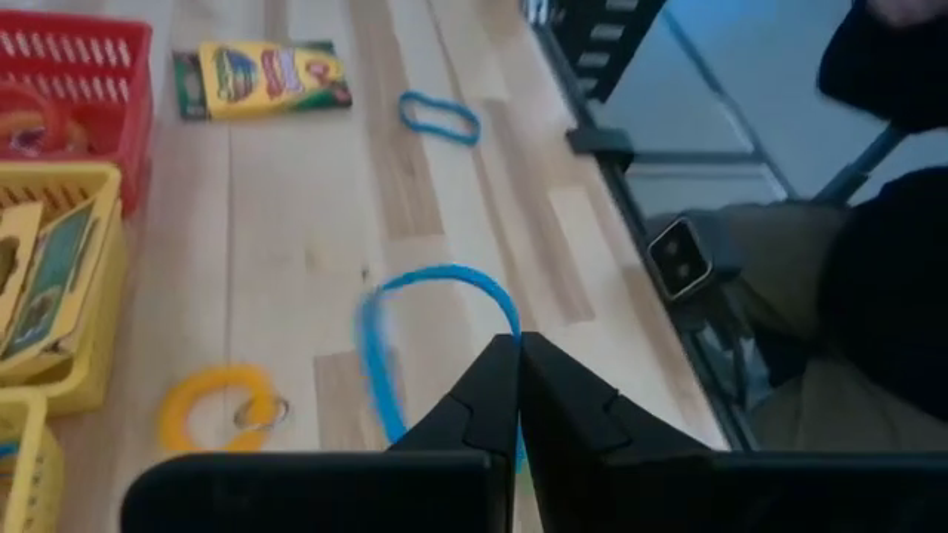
The yellow-and-green crayon box at pixel (261, 77) — real length? Use a full sentence. -> The real-world length of the yellow-and-green crayon box at pixel (261, 77) comes to approximately 11.5 centimeters.
How far does the yellow-and-green crayon box at pixel (261, 77) lie from the point of view of this shot? Use a full sentence. -> The yellow-and-green crayon box at pixel (261, 77) lies at roughly 34.6 centimeters from the camera.
